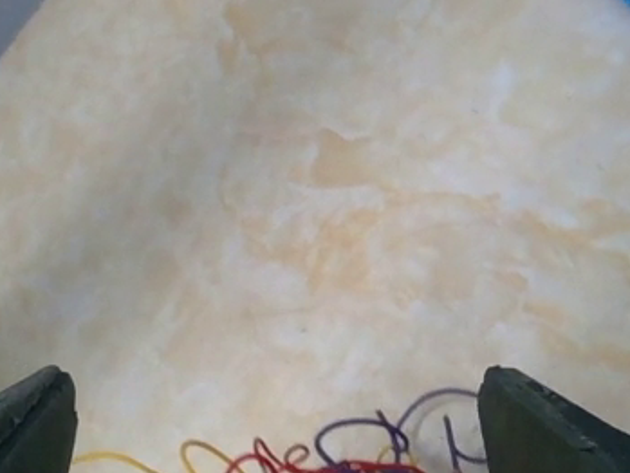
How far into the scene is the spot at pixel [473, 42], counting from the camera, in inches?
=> 13.4 inches
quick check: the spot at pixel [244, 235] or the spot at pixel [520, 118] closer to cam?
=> the spot at pixel [520, 118]
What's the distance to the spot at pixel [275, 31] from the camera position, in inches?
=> 16.4 inches
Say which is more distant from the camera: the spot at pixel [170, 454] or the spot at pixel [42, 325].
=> the spot at pixel [42, 325]
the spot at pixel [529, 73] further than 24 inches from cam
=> no
